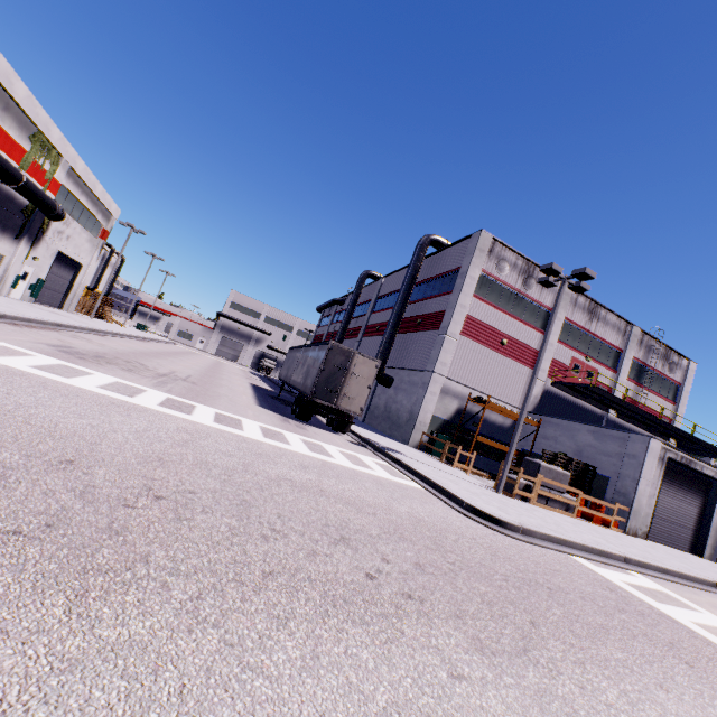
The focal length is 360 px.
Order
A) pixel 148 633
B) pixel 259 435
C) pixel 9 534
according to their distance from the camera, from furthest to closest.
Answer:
pixel 259 435
pixel 9 534
pixel 148 633

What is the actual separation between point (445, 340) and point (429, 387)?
3.18 m

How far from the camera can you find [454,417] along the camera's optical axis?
23.5m

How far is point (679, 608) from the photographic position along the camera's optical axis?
802 centimetres

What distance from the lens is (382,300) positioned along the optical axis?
37.1 meters

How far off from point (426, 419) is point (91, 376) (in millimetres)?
17581

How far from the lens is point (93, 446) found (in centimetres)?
502

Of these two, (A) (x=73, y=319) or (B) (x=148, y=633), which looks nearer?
(B) (x=148, y=633)

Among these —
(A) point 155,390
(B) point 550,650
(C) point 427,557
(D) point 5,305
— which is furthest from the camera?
(D) point 5,305

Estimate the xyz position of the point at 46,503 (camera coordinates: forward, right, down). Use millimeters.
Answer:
(3316, -2886, 1342)

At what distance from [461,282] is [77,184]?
96.3 ft

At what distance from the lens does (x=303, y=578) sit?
3.64 metres

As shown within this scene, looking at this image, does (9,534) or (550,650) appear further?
(550,650)

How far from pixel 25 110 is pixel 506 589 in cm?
2975

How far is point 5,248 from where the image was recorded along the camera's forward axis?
73.4ft

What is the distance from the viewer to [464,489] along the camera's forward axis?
1243 cm

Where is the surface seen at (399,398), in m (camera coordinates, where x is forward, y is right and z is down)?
(25.75, 2.94, 2.86)

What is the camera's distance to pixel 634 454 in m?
18.0

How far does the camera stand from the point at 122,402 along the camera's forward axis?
8055 mm

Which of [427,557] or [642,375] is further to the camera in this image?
[642,375]

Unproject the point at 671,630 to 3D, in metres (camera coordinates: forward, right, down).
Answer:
(6.33, 5.53, 4.80)

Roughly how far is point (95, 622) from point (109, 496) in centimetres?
187

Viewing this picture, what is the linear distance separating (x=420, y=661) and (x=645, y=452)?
65.9 ft
